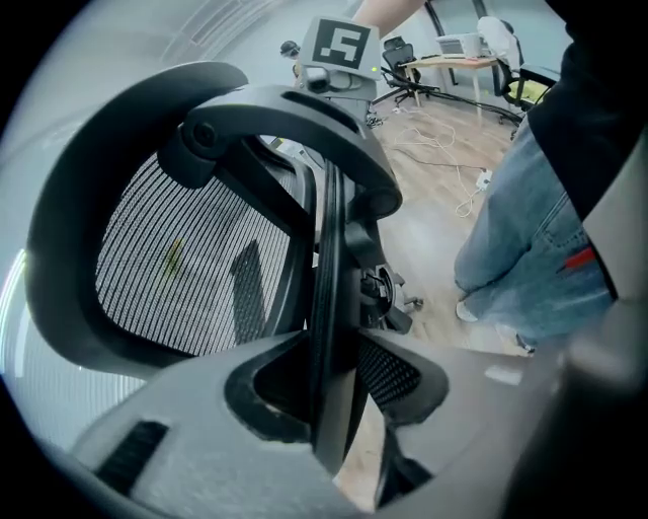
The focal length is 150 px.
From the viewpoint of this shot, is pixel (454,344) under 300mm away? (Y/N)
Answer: N
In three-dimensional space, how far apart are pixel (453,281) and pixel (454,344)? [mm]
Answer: 367mm
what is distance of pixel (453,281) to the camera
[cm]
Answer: 76.8cm
